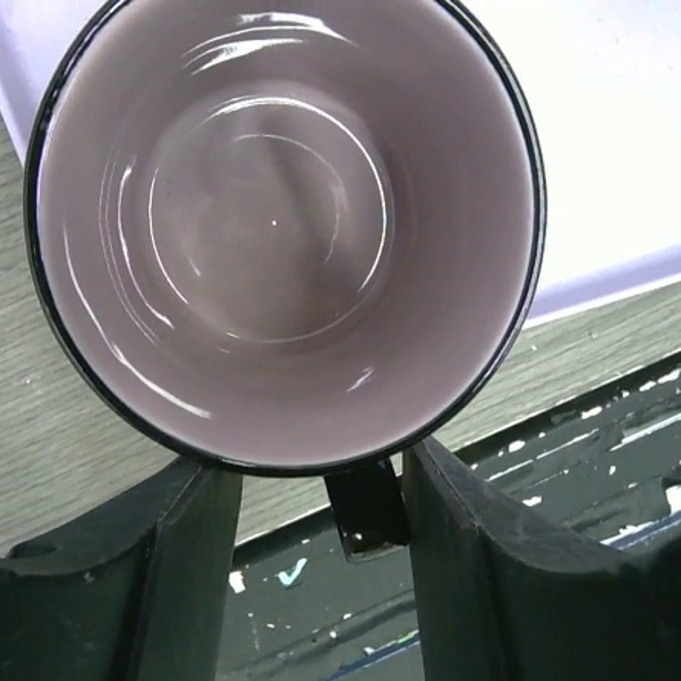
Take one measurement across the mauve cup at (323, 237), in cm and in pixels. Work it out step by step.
Physical size ≈ 9.3 cm
Endpoints: (28, 237), (542, 237)
Apparent size = 542 - 28 = 514 px
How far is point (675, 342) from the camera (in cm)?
22.1
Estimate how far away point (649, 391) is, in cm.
22.5
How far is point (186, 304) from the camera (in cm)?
14.0
